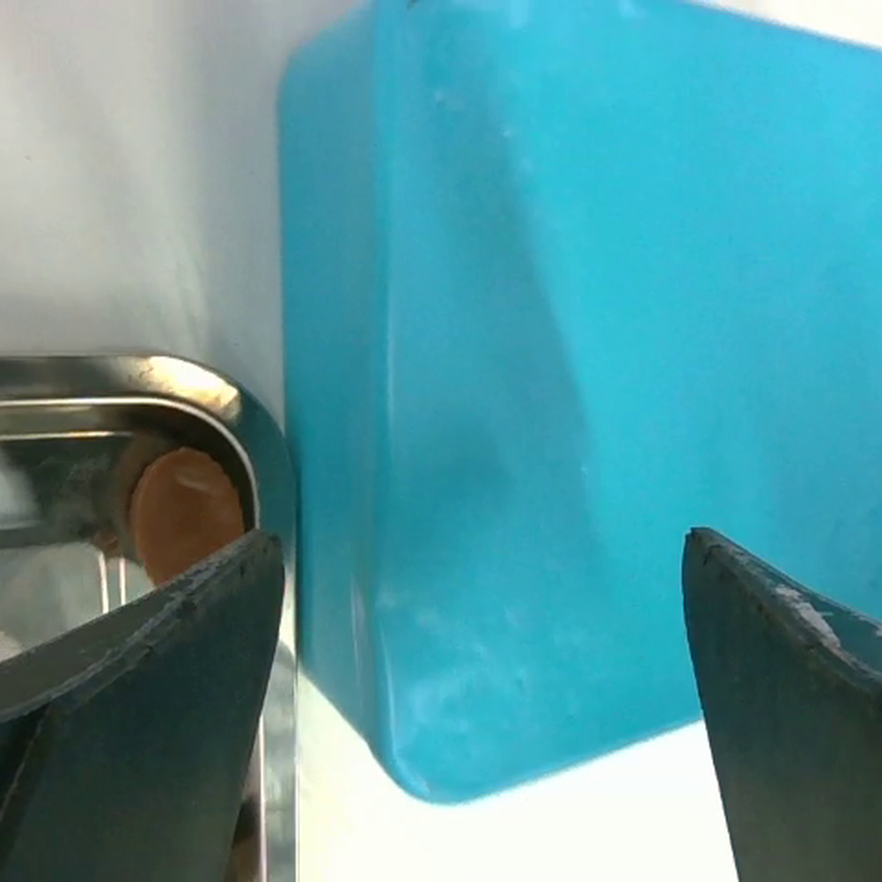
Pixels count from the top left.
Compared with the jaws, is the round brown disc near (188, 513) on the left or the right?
left
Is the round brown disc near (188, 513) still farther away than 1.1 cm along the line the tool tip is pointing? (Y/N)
Y
